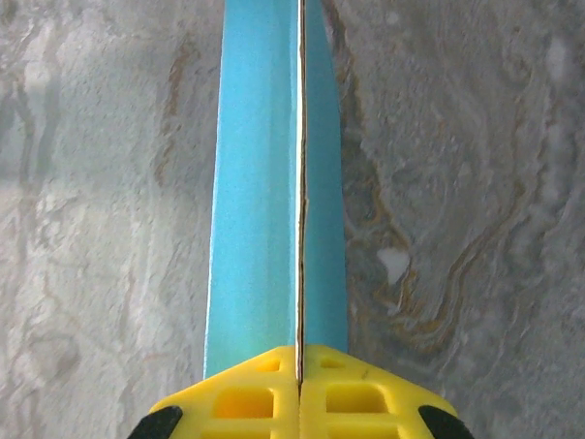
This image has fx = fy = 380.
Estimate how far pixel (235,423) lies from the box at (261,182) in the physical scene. 6.4 centimeters
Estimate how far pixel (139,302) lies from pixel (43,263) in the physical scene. 7.7 centimeters
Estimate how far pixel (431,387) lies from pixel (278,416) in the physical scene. 18.0 centimeters
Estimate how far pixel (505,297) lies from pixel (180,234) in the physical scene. 20.3 centimeters
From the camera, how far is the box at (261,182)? 10.7 centimeters
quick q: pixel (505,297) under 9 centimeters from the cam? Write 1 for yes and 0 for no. 0
